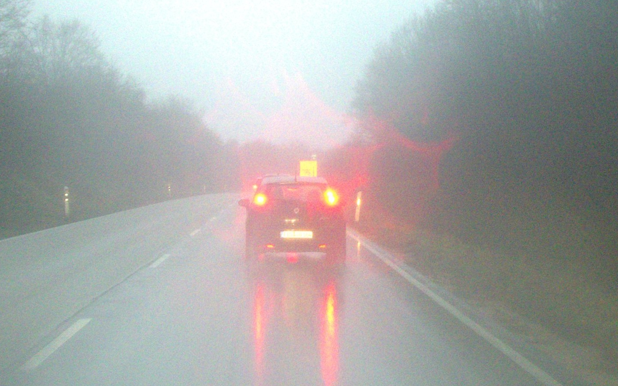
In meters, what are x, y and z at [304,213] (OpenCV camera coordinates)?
(-0.07, 0.33, 23.50)

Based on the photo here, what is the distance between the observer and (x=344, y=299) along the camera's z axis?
23492 millimetres

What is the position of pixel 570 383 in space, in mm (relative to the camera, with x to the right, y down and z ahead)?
(1864, 1344, 10592)

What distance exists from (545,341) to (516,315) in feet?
9.65

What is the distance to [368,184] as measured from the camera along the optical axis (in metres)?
47.2

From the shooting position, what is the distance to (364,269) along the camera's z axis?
23494 millimetres

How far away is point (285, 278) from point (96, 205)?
24142 millimetres

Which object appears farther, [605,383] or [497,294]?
[497,294]

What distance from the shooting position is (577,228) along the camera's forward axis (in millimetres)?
33170

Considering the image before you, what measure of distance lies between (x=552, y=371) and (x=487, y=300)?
255 inches

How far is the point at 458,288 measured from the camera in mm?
19989

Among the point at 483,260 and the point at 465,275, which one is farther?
the point at 483,260

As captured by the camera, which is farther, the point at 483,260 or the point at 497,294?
the point at 483,260

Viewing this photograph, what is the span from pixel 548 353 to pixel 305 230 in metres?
10.5

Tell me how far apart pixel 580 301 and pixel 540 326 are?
230 cm

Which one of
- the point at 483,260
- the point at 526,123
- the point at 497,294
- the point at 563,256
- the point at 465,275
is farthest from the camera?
the point at 526,123

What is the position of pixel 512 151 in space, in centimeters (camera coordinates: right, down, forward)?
(639, -129, 4667)

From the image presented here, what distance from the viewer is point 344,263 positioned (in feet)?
77.3

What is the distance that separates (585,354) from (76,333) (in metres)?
4.63

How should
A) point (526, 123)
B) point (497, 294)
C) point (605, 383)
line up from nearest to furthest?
point (605, 383) < point (497, 294) < point (526, 123)

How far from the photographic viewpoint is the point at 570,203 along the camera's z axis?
3565cm

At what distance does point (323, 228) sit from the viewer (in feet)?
77.0

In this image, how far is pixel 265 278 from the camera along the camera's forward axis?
76.9ft
